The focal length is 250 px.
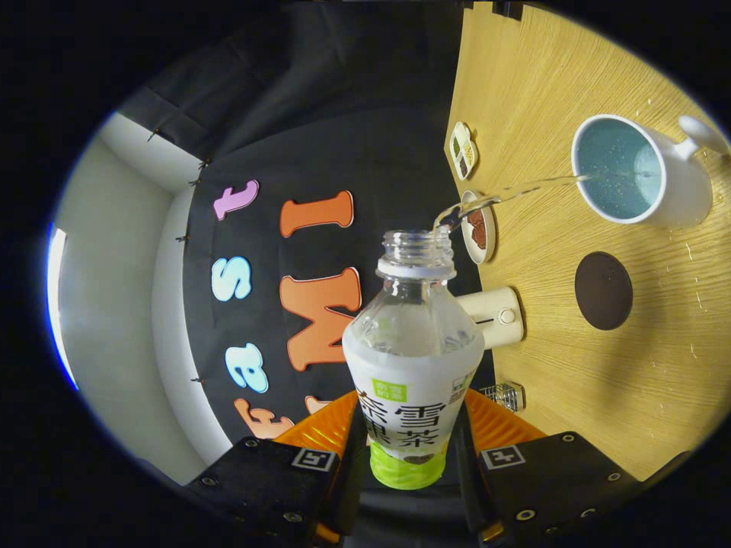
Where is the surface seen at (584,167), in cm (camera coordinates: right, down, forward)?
(17.7, -11.0, 13.0)

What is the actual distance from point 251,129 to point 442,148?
111.7 centimetres

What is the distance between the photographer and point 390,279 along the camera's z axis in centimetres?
9.4

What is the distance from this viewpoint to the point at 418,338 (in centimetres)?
8.3

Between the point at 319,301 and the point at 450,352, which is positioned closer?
the point at 450,352

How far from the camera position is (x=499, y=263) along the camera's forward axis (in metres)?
0.501

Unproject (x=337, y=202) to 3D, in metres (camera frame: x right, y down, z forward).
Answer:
(-0.110, -0.302, 0.894)

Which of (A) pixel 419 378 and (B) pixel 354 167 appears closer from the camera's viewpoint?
(A) pixel 419 378

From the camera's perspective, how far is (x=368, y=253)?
820 millimetres

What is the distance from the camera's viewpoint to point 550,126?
198mm

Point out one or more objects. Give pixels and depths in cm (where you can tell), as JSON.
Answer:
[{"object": "thin clear stream", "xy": [518, 192]}, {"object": "little divided tray", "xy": [463, 149], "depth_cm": 54.2}, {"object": "clear plastic bottle", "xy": [411, 358]}, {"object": "small white dish", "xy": [480, 228], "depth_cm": 55.1}, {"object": "wooden table", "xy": [563, 365], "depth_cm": 26.3}, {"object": "white mug", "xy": [636, 171]}]

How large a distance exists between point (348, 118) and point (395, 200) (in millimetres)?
622

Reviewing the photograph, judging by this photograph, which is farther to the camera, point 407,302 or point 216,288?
point 216,288

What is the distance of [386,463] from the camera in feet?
0.368

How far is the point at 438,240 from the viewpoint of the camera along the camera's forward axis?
3.47 inches

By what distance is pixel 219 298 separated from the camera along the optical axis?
39.91 inches

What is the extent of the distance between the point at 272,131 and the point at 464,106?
3.665 ft

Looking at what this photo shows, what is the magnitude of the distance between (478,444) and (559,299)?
0.319 m
